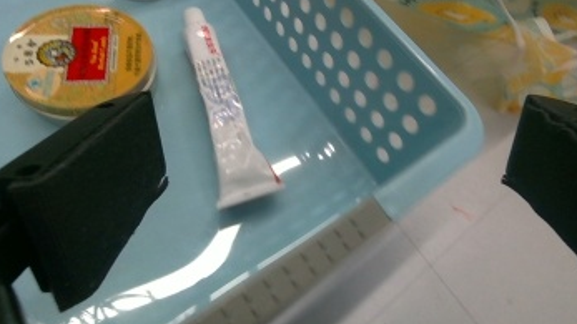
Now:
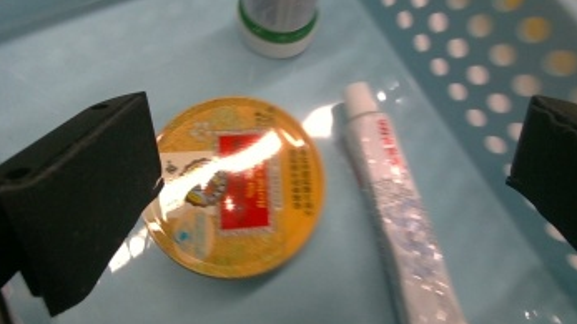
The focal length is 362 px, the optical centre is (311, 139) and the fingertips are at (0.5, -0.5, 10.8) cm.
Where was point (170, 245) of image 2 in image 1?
[23, 88]
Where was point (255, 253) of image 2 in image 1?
[90, 95]
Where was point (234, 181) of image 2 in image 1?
[81, 53]
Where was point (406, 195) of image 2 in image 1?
[219, 71]
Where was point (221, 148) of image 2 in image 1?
[74, 34]
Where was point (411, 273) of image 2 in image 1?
[217, 118]
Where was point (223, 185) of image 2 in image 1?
[72, 55]
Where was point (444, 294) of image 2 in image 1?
[241, 130]
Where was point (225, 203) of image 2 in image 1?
[71, 65]
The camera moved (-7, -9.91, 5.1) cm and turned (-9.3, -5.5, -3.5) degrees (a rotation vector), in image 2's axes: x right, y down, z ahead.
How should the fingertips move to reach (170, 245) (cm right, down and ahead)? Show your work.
Match in image 1: (23, 88)
Lens distortion: small
Without the rotation = (23, 88) rotated by (9.3, 5.5, 3.5) degrees = (71, 16)
Shift in y = 16 − 245 = -229 px
Pixels from centre = 16 − 139 = -123 px
Depth = (focal length × move down − pixels from centre × move ahead) ÷ shift = (362 × (-9.91) − (-123) × 5.1) ÷ (-229) = (-3587.42 − (-627.3)) ÷ (-229) = -2960.12 ÷ (-229) = 12.9 cm
Right of the camera = (x − centre x) × depth ÷ focal length = (170 − 311) × 12.9 ÷ 362 = -5.0 cm
Down from the camera = (y − centre y) × depth ÷ focal length = (245 − 139) × 12.9 ÷ 362 = 3.8 cm
Offset = (right, down, depth) − fingertips = (-5.0, 3.8, 12.9) − (0.5, -0.5, 10.8) = (-5.5, 4.3, 2.1) cm
Is that point where the fingertips would close? no
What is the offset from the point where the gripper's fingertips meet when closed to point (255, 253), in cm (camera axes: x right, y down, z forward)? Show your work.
Match in image 1: (90, 95)
Lens distortion: small
Without the rotation = (90, 95) rotated by (9.3, 5.5, 3.5) degrees = (133, 25)
Shift in y = 25 − 253 = -228 px
Pixels from centre = 25 − 139 = -114 px
Depth = (focal length × move down − pixels from centre × move ahead) ÷ shift = (362 × (-9.91) − (-114) × 5.1) ÷ (-228) = (-3587.42 − (-581.4)) ÷ (-228) = -3006.02 ÷ (-228) = 13.2 cm
Right of the camera = (x − centre x) × depth ÷ focal length = (255 − 311) × 13.2 ÷ 362 = -2.0 cm
Down from the camera = (y − centre y) × depth ÷ focal length = (253 − 139) × 13.2 ÷ 362 = 4.2 cm
Offset = (right, down, depth) − fingertips = (-2.0, 4.2, 13.2) − (0.5, -0.5, 10.8) = (-2.5, 4.7, 2.4) cm
Is that point where the fingertips would close? no
